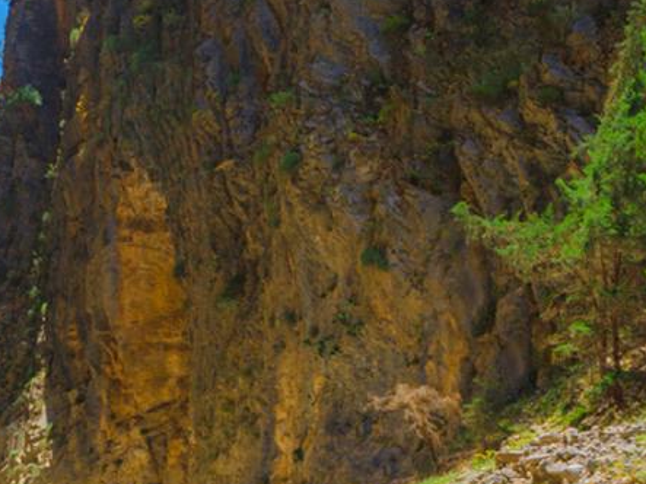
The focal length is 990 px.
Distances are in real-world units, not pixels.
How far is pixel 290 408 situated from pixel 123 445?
7501 mm

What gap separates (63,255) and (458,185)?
573 inches

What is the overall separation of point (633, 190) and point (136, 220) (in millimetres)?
16025

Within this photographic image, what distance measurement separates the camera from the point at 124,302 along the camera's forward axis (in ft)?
85.1

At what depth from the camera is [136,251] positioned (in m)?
26.3

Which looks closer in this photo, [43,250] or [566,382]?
[566,382]

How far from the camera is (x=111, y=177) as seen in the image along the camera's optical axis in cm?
2703

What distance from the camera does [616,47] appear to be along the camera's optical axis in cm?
1712

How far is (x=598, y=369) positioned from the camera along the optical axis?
14.0 m

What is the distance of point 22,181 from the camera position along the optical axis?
32816 millimetres

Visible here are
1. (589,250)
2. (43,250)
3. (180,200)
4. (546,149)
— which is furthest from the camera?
(43,250)

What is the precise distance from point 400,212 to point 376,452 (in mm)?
4506

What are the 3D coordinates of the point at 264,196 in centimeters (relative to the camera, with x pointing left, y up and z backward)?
(134, 102, -2214)

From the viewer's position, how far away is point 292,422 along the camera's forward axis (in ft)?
62.8

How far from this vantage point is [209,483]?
71.2 ft

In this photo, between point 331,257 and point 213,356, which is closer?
point 331,257

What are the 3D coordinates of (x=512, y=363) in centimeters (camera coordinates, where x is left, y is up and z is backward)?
(-286, -190, -1595)

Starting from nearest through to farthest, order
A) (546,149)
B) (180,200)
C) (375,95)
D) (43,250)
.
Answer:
(546,149) → (375,95) → (180,200) → (43,250)

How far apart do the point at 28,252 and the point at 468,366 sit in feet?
63.1

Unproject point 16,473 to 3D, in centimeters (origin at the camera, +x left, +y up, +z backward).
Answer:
(855, -649, -2643)

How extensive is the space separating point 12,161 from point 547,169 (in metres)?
21.8

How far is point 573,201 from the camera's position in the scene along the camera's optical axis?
1376 cm
